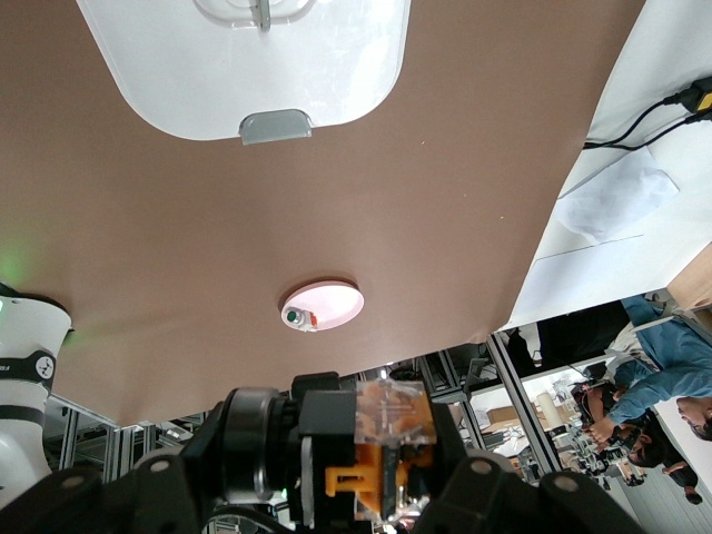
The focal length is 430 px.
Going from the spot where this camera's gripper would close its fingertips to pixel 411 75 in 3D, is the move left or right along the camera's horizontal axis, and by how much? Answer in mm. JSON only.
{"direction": "right", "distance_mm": 77}

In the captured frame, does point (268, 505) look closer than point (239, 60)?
Yes

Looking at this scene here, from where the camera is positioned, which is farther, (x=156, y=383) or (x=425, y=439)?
(x=156, y=383)

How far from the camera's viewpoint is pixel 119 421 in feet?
4.014

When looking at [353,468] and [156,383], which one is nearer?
[353,468]

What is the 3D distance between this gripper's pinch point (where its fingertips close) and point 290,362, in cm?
103.7

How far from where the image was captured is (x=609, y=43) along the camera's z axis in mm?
587

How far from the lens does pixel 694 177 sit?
916 millimetres

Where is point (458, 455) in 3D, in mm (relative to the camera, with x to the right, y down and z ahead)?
(28, 51, 120)

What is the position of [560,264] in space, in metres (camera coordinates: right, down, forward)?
(0.514, -0.019, 1.101)

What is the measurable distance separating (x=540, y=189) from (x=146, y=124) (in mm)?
671

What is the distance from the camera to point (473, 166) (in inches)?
28.40

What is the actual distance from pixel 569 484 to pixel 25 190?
685 mm

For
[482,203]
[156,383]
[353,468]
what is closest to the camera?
[353,468]

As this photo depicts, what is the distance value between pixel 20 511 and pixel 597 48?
732 mm

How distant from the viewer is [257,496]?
124 mm

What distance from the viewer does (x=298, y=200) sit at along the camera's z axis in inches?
27.22

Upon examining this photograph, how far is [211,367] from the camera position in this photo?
1.091 meters

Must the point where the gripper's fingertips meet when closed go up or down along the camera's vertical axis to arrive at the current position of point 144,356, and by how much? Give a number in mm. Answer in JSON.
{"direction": "down", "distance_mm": 129}

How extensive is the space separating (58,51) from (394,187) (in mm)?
468

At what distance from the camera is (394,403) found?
137 mm

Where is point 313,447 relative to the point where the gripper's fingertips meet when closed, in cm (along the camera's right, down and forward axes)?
(-0.3, -1.3, -4.4)

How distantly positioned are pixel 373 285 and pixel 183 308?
0.396 metres

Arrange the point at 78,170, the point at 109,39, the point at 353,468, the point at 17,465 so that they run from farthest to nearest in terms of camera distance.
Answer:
the point at 17,465, the point at 78,170, the point at 109,39, the point at 353,468

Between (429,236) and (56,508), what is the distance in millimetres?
796

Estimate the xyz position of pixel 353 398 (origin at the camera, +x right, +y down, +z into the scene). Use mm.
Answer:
(-2, 41, 138)

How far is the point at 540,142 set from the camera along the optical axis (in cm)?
71.2
